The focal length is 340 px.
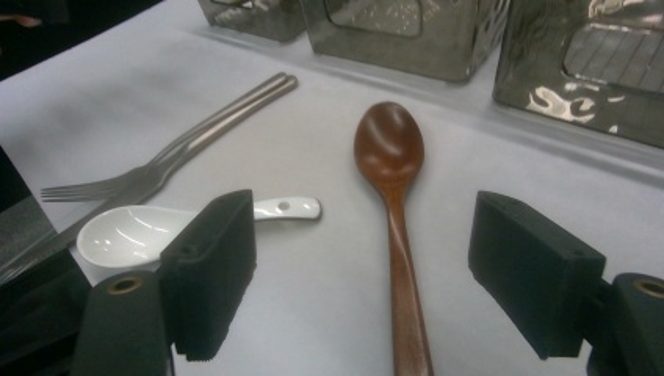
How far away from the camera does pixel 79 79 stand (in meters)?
0.38

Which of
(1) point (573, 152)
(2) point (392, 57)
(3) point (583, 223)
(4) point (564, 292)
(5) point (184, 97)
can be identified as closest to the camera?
(4) point (564, 292)

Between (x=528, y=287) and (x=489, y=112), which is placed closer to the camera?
(x=528, y=287)

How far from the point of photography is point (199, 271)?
0.07 metres

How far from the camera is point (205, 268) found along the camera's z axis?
0.216ft

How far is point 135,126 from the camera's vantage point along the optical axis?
0.30 meters

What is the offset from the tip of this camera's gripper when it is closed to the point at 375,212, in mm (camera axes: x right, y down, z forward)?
(15, 7, 78)

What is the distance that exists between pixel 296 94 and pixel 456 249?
0.592 feet

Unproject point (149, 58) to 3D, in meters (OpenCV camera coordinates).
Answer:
(-0.206, -0.146, 0.383)

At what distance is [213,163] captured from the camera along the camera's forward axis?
9.62 inches

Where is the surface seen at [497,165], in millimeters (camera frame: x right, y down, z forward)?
(95, -13, 195)

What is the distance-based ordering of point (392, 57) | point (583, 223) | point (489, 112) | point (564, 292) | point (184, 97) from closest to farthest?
point (564, 292)
point (583, 223)
point (489, 112)
point (392, 57)
point (184, 97)

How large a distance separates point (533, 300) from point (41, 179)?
0.35 m

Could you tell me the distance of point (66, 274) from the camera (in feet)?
0.70

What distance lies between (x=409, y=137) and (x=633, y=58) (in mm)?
108

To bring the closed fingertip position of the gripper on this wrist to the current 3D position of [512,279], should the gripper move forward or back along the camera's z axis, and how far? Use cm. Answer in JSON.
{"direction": "back", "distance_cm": 3.1}

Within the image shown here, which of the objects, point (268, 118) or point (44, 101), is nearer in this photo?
point (268, 118)

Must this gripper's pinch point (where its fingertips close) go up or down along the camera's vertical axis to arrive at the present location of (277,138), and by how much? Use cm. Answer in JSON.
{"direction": "up", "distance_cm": 4.3}

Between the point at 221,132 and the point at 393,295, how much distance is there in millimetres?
183

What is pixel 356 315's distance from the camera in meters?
0.16

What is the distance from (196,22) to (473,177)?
396 mm

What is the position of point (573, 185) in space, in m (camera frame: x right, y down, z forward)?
(0.127, -0.001, 0.177)

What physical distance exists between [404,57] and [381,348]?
20.3 centimetres

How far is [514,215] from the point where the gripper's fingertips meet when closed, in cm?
4.7

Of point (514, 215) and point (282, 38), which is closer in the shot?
point (514, 215)

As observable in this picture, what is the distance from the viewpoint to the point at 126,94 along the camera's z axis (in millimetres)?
338

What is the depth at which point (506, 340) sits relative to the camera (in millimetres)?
137
